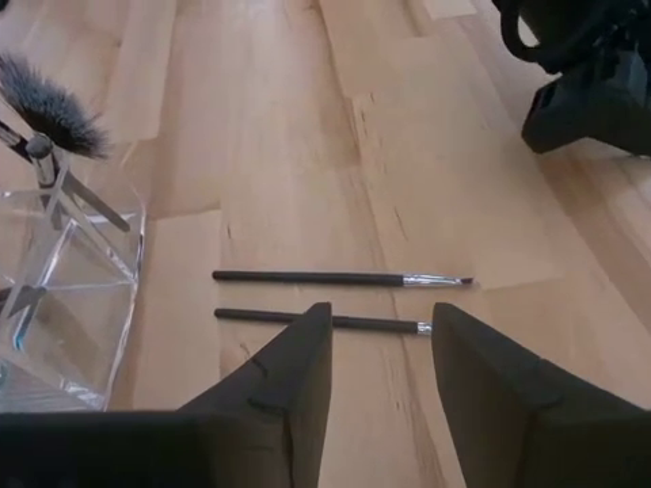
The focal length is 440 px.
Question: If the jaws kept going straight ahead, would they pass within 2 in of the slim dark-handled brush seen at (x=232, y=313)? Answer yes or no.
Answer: No

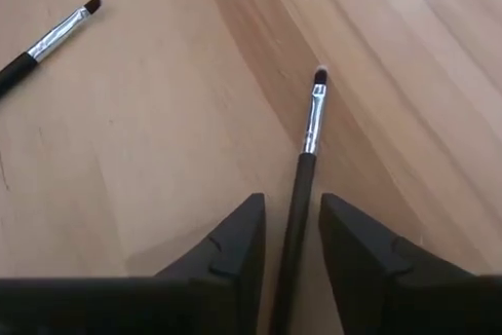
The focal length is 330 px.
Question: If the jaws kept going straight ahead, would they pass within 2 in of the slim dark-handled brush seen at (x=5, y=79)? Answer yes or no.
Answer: No

